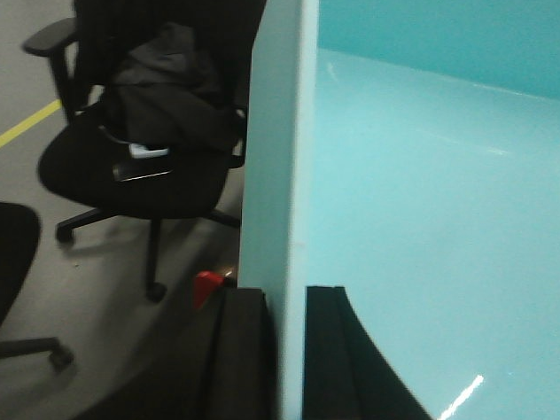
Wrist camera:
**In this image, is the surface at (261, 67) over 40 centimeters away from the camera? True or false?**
false

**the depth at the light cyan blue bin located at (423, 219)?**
approximately 22.4 centimeters

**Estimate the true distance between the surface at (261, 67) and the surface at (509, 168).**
approximately 14.1 centimeters

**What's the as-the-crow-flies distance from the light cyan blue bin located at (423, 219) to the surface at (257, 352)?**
approximately 15.6 centimeters

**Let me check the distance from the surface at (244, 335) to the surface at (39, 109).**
approximately 228.7 centimeters

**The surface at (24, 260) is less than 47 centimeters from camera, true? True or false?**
false

